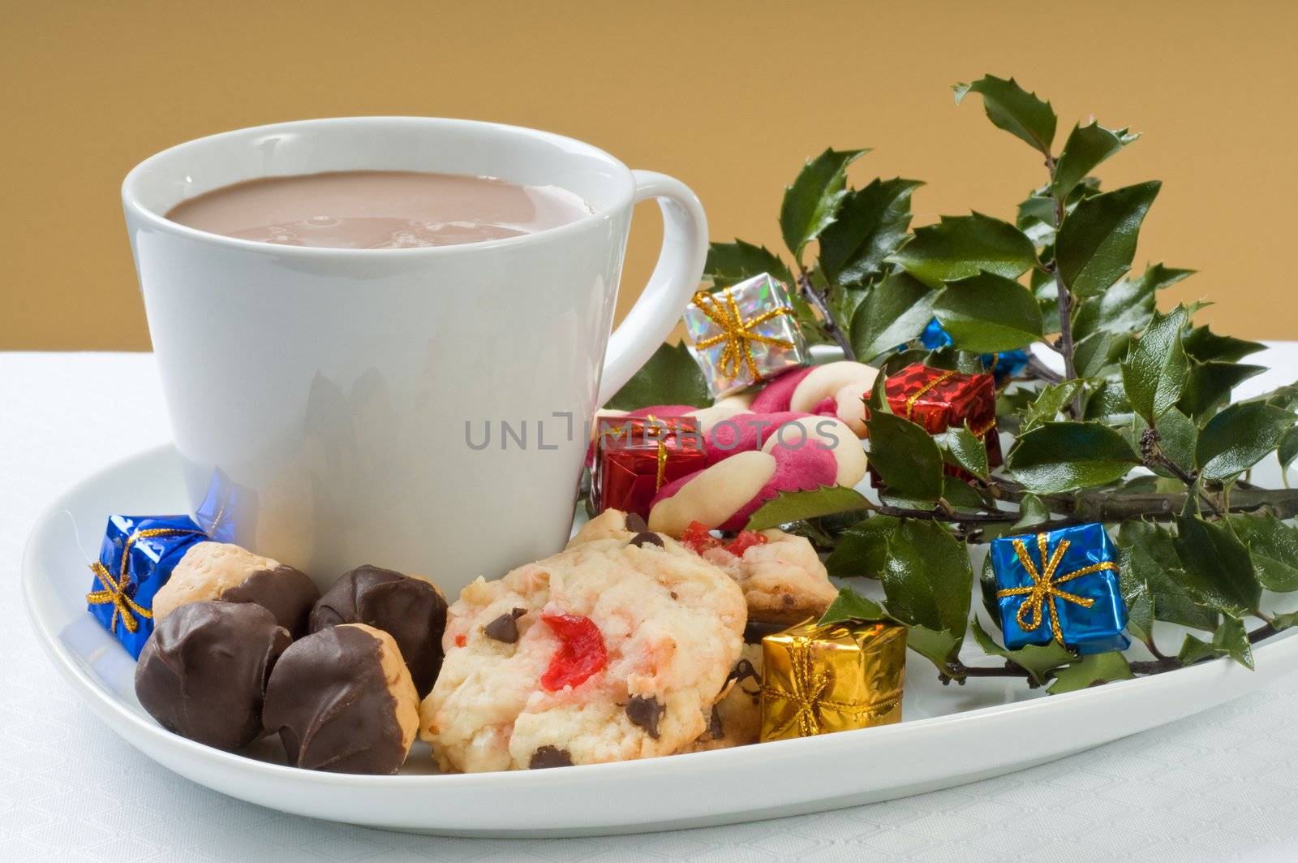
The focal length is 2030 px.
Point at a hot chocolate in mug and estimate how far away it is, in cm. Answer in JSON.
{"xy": [397, 351], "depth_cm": 40.4}
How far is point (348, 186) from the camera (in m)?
0.476
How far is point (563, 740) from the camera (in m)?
0.378
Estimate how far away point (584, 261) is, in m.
0.418
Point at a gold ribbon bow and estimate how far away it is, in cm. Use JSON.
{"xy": [1048, 585], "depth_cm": 41.5}
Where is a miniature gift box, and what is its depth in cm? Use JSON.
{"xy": [832, 677], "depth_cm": 39.3}
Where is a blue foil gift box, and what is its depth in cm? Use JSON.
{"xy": [136, 572], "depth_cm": 43.0}
